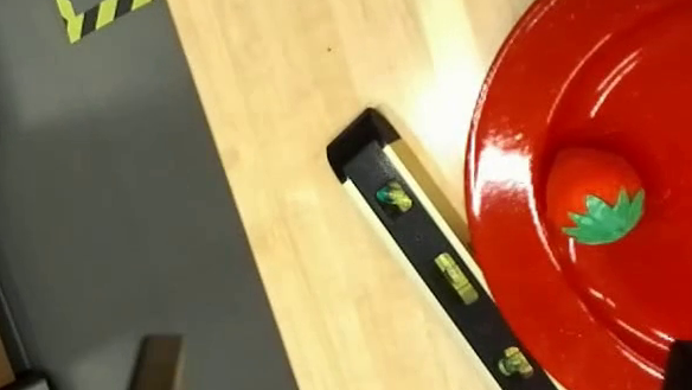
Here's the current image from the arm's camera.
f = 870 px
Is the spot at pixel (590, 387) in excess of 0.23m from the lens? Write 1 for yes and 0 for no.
1
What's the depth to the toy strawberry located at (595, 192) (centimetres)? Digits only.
41.3
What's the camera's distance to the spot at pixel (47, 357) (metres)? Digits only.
2.518
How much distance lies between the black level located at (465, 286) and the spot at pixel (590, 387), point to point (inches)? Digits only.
3.3
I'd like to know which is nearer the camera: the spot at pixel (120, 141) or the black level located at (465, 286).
black level located at (465, 286)
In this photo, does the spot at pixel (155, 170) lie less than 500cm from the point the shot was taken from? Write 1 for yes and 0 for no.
1
